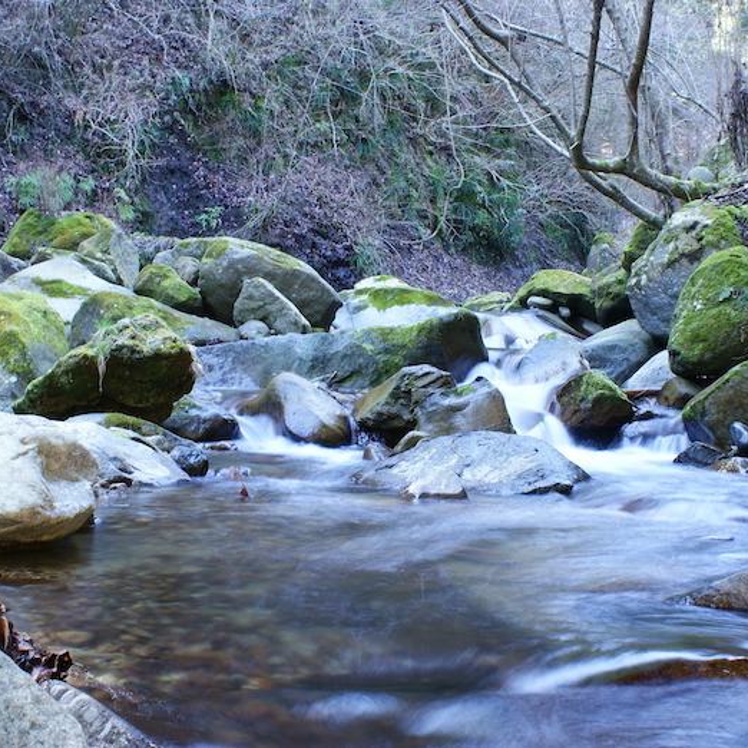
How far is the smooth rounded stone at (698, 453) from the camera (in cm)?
623.8
